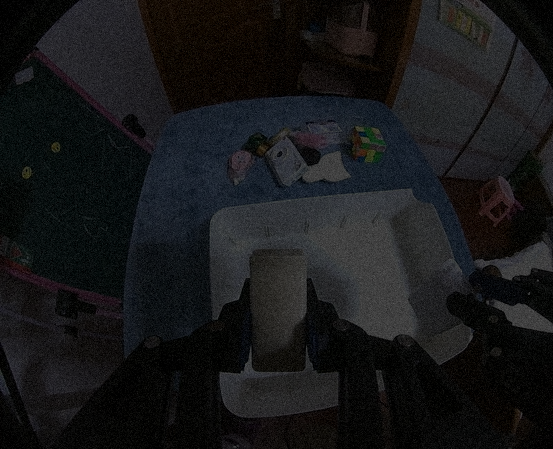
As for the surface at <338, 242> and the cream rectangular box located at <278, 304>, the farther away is the surface at <338, 242>.
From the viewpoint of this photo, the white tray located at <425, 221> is 0.264 meters away.
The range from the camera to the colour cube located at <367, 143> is 0.347 meters.
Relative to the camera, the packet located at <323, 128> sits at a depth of 0.391 meters.
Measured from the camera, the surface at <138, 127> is 0.505 meters away.
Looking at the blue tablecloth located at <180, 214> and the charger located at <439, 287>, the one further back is the blue tablecloth.
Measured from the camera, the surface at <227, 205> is 0.350 meters away.
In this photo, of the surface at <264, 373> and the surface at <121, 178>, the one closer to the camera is the surface at <264, 373>.
